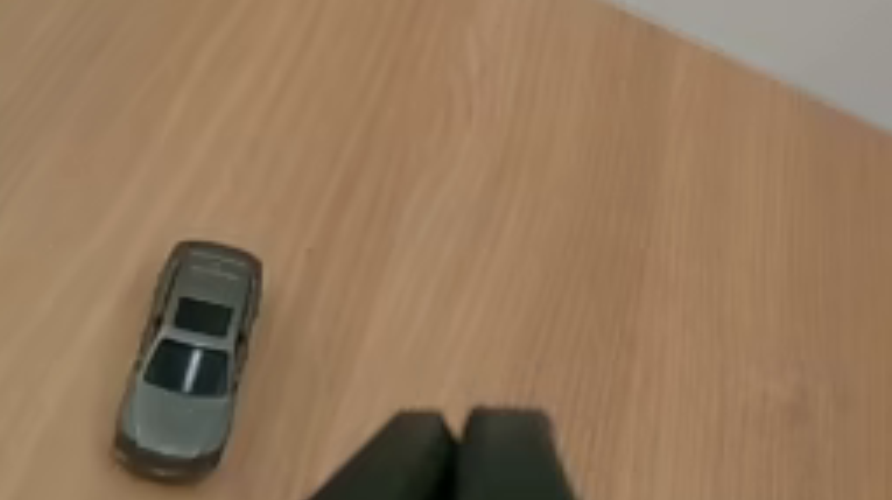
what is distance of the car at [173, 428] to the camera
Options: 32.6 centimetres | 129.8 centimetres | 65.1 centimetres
32.6 centimetres
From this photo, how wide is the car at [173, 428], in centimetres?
2.4 centimetres
